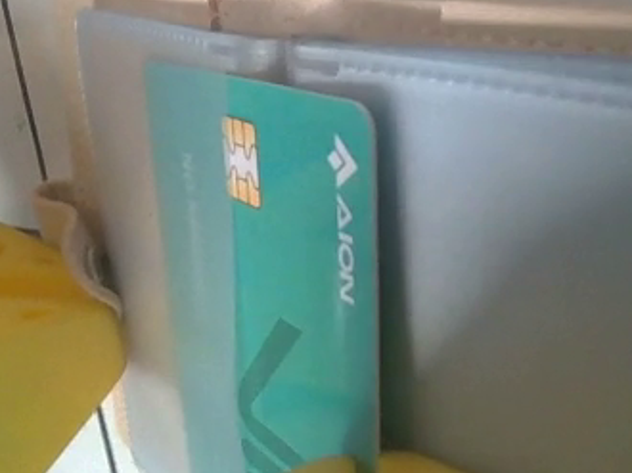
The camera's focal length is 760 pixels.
**What's the depth to the spot at (205, 77)?
Options: 0.439 m | 0.212 m | 0.102 m**
0.102 m

**What's the depth to the spot at (334, 418)?
Options: 0.029 m | 0.095 m | 0.053 m | 0.172 m**
0.095 m

**What's the depth to the spot at (81, 18)?
Options: 0.134 m | 0.620 m | 0.288 m**
0.134 m

**What's the depth to the spot at (263, 213)?
Options: 0.030 m | 0.055 m | 0.098 m**
0.098 m

**What's the depth to the spot at (165, 136)?
Options: 0.044 m | 0.072 m | 0.027 m | 0.117 m**
0.117 m

